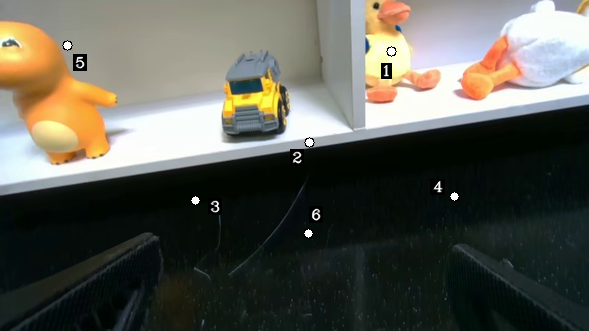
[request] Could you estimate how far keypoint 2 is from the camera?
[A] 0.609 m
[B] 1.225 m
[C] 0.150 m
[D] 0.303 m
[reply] D
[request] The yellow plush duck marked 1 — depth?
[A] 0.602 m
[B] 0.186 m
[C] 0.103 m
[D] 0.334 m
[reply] D
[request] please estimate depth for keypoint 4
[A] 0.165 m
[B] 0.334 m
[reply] B
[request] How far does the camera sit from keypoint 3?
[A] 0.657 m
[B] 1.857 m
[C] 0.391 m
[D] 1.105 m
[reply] C
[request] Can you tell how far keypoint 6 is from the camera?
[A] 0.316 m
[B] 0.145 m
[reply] A
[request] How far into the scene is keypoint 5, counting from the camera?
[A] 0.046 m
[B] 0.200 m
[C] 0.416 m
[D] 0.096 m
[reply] C
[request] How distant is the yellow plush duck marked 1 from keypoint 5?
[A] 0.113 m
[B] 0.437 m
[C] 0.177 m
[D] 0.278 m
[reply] B
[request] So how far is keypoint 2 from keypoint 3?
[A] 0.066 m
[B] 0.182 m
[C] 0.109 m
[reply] B
